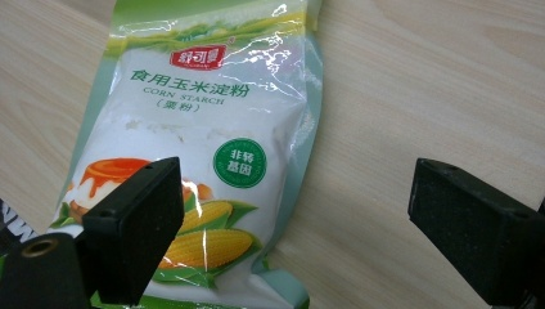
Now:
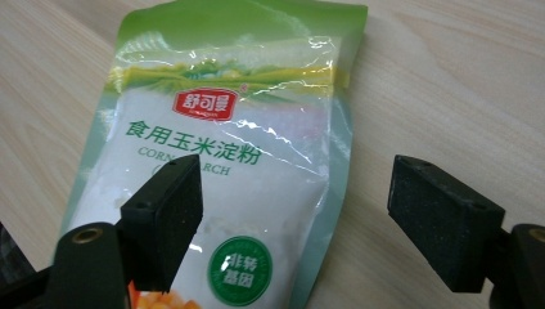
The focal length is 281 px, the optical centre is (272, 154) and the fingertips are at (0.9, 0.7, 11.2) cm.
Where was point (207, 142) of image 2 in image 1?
[202, 84]
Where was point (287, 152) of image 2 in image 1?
[272, 83]
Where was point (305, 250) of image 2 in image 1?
[292, 155]
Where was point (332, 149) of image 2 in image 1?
[307, 80]
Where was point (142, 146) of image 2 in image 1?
[145, 86]
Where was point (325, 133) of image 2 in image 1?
[300, 68]
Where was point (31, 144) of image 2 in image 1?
[25, 118]
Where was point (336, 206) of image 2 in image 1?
[313, 123]
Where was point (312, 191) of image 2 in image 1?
[295, 109]
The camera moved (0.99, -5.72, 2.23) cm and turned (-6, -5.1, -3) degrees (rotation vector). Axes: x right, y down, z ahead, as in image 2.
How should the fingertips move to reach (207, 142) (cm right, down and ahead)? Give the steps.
Same point in image 1: (202, 84)
Lens distortion: small
Corrected for the turn = (202, 84) rotated by (6, 5.1, 3) degrees = (231, 50)
Disparity in y = 50 - 142 = -92 px
Pixels from centre = 50 - 154 = -104 px
Depth = (focal length * move down - pixels from centre * move ahead) / disparity = (281 * (-5.72) - (-104) * 2.23) / (-92) = (-1607.32 - (-231.92)) / (-92) = -1375.4 / (-92) = 15.0 cm
Right of the camera = (x - centre x) * depth / focal length = (207 - 272) * 15.0 / 281 = -3.5 cm
Down from the camera = (y - centre y) * depth / focal length = (142 - 154) * 15.0 / 281 = -0.6 cm
Offset = (right, down, depth) - fingertips = (-3.5, -0.6, 15.0) - (0.9, 0.7, 11.2) = (-4.4, -1.3, 3.8) cm
Between the fingers? no
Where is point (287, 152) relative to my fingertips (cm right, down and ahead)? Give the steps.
Same point in image 1: (272, 83)
Lens distortion: small
Corrected for the turn = (272, 83) rotated by (6, 5.1, 3) degrees = (302, 51)
Disparity in y = 51 - 152 = -101 px
Pixels from centre = 51 - 154 = -103 px
Depth = (focal length * move down - pixels from centre * move ahead) / disparity = (281 * (-5.72) - (-103) * 2.23) / (-101) = (-1607.32 - (-229.69)) / (-101) = -1377.63 / (-101) = 13.6 cm
Right of the camera = (x - centre x) * depth / focal length = (287 - 272) * 13.6 / 281 = 0.7 cm
Down from the camera = (y - centre y) * depth / focal length = (152 - 154) * 13.6 / 281 = -0.1 cm
Offset = (right, down, depth) - fingertips = (0.7, -0.1, 13.6) - (0.9, 0.7, 11.2) = (-0.2, -0.8, 2.4) cm
Between the fingers? no
